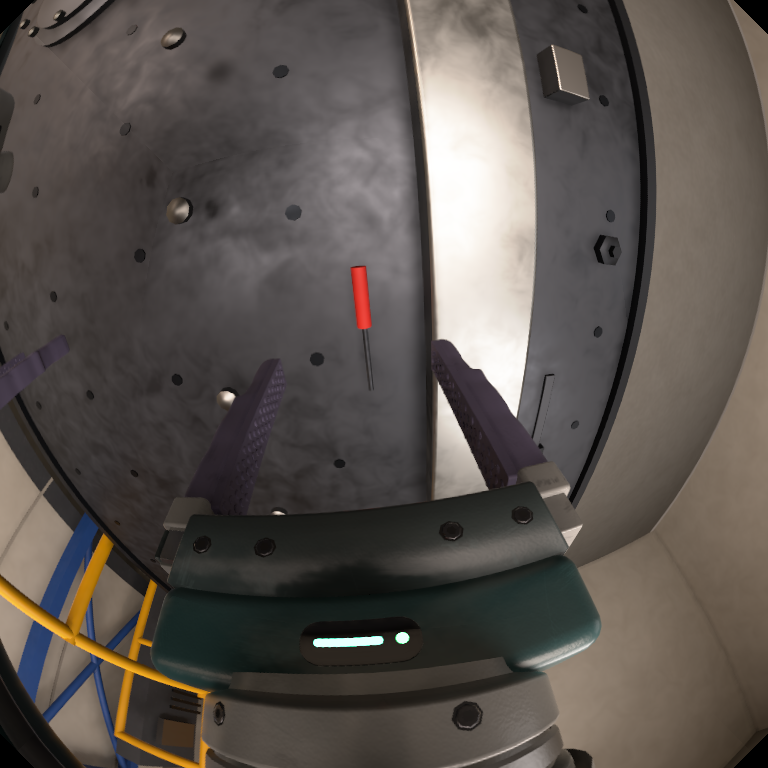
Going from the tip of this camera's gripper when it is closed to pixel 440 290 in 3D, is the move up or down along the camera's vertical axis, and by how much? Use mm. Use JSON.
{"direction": "up", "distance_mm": 111}

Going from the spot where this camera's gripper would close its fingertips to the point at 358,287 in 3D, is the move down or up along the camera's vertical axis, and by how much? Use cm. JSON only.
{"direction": "up", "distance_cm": 12.2}

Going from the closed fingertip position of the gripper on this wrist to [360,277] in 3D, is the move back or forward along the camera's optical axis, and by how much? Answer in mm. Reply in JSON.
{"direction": "forward", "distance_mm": 245}

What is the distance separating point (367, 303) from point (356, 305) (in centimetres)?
1.6

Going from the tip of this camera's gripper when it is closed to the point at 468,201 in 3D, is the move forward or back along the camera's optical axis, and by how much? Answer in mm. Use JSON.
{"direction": "forward", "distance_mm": 169}

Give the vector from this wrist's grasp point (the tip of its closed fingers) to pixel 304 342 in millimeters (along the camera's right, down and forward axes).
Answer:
(-109, -53, 305)

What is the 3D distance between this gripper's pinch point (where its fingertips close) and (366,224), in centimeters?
31.0

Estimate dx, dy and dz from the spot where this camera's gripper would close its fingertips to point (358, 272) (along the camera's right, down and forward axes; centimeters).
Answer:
(-2.0, -14.1, 24.1)

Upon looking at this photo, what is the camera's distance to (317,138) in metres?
0.325

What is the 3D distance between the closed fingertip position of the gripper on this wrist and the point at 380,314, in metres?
0.310

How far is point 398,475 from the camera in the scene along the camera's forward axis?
2.083 ft

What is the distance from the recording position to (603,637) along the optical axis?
2281mm

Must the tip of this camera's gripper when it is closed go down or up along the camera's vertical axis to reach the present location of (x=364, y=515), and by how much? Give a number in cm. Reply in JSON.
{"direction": "down", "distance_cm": 3.8}

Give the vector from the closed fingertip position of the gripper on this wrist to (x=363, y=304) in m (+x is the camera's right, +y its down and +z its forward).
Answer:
(-0.014, -0.101, 0.265)

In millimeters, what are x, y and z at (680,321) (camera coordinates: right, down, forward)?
(2120, -447, 1491)

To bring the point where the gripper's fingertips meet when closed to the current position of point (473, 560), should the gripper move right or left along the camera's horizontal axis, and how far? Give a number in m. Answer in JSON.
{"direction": "right", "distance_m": 0.031}

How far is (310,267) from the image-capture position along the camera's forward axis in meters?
0.417

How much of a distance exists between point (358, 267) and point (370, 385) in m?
0.190

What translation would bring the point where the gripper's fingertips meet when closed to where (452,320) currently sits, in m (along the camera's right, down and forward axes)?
(0.108, -0.075, 0.248)

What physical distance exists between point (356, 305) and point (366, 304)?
1.4 centimetres
